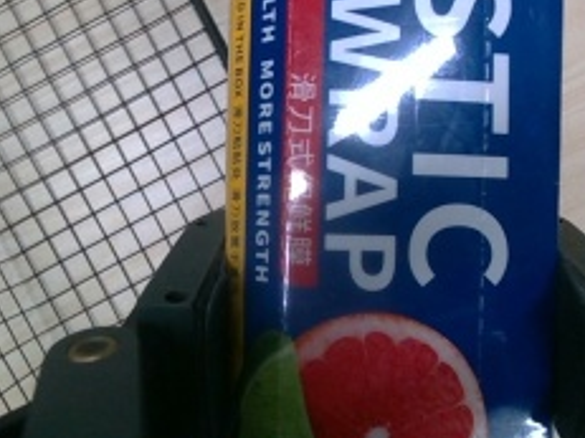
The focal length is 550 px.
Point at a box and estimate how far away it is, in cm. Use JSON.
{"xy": [393, 56], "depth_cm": 7.9}
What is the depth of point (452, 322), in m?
0.08
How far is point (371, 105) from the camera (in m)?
0.08
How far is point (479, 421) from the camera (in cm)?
7.9
